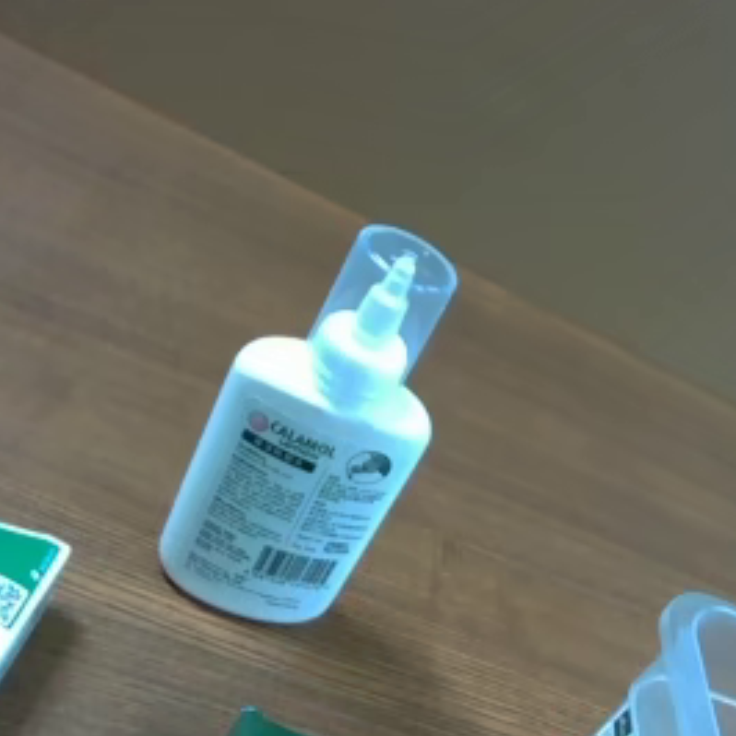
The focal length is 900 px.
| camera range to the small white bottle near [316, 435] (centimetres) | 25.9 |
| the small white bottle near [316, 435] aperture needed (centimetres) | 6.0 |
